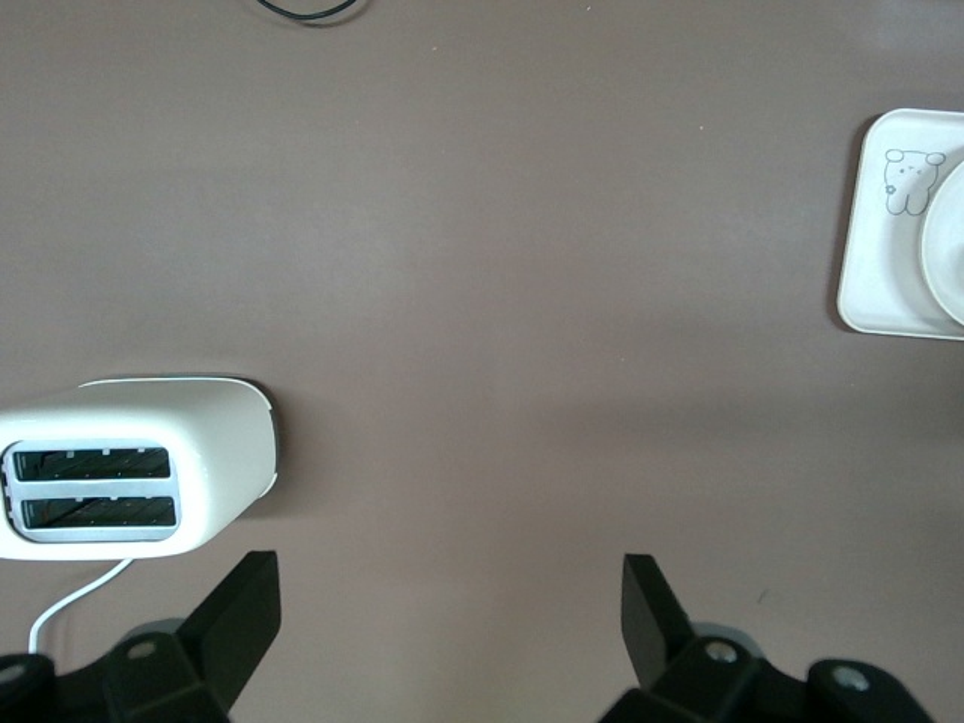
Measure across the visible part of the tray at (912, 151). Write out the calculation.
Actual size ≈ 22.5 cm
Edges: (900, 109), (900, 335)
Size in pixels = 335 - 109 = 226 px
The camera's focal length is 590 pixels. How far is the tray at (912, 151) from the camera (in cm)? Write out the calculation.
Distance = focal length · actual size / size in pixels = 590 · 22.5 / 226 = 58.7 cm
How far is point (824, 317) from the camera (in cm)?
60.5
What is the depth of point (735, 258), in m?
0.597
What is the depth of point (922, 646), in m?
0.658
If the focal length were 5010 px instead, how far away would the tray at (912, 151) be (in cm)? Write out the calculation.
Distance = focal length · actual size / size in pixels = 5010 · 22.5 / 226 = 498.8 cm
